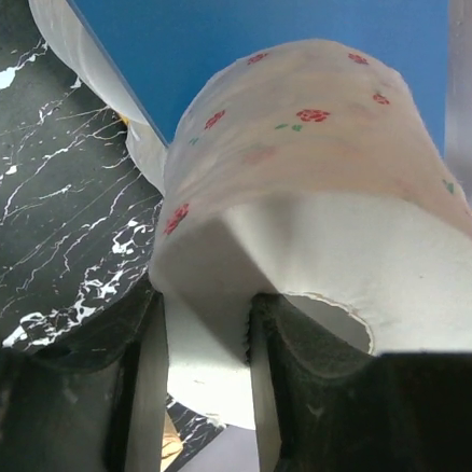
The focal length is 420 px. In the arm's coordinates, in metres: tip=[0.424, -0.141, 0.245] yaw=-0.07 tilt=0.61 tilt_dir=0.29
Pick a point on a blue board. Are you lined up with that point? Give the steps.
Blue board: pixel (174, 18)
Where the gripper would land if lowered straight down: (40, 78)
Error right in the picture ≈ 0.033 m
Error up in the picture ≈ 0.063 m
Picture right, in the arm's axes = (cos(yaw), sin(yaw)) = (cos(-0.07), sin(-0.07)) = (0.998, -0.070)
Picture up, in the arm's axes = (-sin(yaw), cos(yaw)) = (0.070, 0.998)
Move = error right · picture right + error up · picture up = 0.033 · (0.998, -0.070) + 0.063 · (0.070, 0.998) = (0.037, 0.061) m
Goal = tip + move = (0.424, -0.141) + (0.037, 0.061) = (0.461, -0.080) m
Distance to move = √(0.037² + 0.061²) = 0.071 m
Lined up (within 0.02 m)? 0.071 ≥ 0.02, so no
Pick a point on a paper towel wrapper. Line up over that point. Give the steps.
Paper towel wrapper: pixel (310, 186)
Where the gripper would land if lowered straight down: (40, 78)
Error right in the picture ≈ 0.006 m
Error up in the picture ≈ 0.054 m (measured parallel to the ground, though from here the point appears below the landing spot)
Picture right, in the arm's axes = (cos(yaw), sin(yaw)) = (cos(-0.07), sin(-0.07)) = (0.998, -0.070)
Picture up, in the arm's axes = (-sin(yaw), cos(yaw)) = (0.070, 0.998)
Move = error right · picture right + error up · picture up = 0.006 · (0.998, -0.070) + 0.054 · (0.070, 0.998) = (0.010, 0.053) m
Goal = tip + move = (0.424, -0.141) + (0.010, 0.053) = (0.434, -0.088) m
Distance to move = √(0.010² + 0.053²) = 0.054 m
Lined up already (within 0.02 m)? 0.054 ≥ 0.02, so no
